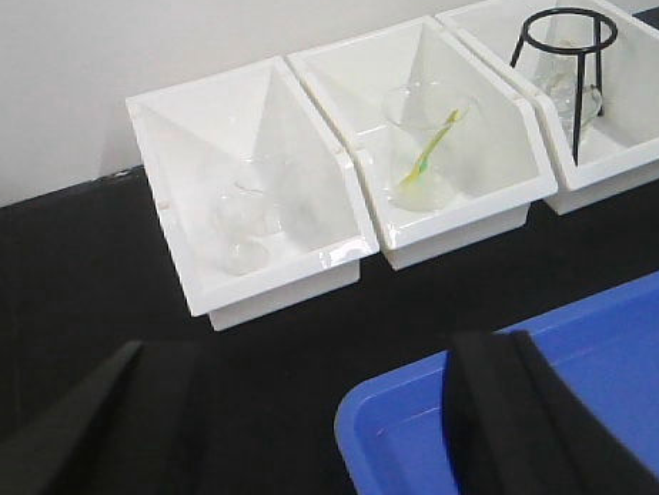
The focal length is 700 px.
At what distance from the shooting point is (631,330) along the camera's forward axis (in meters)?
0.53

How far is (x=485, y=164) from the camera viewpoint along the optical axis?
24.78 inches

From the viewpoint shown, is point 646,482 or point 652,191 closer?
point 646,482

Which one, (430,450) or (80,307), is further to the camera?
(80,307)

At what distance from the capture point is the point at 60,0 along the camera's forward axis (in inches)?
24.54

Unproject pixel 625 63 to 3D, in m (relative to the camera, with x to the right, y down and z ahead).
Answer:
(0.280, -0.174, 0.663)

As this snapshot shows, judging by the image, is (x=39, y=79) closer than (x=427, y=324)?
No

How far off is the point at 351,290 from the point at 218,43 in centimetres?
29.4

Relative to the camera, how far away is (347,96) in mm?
707

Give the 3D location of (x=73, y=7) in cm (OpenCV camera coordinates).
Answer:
(-23.2, -21.7, 63.1)

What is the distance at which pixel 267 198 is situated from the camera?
66.7 cm

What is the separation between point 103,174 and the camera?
75.3 cm

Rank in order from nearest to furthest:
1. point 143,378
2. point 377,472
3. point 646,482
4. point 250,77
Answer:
point 646,482 → point 143,378 → point 377,472 → point 250,77

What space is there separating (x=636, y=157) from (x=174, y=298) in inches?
16.07

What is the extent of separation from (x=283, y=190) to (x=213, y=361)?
0.592 feet

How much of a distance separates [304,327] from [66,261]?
0.25 m

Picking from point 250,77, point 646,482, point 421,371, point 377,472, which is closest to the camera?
point 646,482

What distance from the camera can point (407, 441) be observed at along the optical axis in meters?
0.49

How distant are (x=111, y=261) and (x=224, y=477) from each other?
252 millimetres

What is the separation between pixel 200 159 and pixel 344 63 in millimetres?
171

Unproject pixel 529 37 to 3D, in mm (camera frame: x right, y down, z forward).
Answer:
(176, -184, 611)

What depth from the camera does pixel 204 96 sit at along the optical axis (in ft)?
2.17

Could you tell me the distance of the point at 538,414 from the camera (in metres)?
0.10
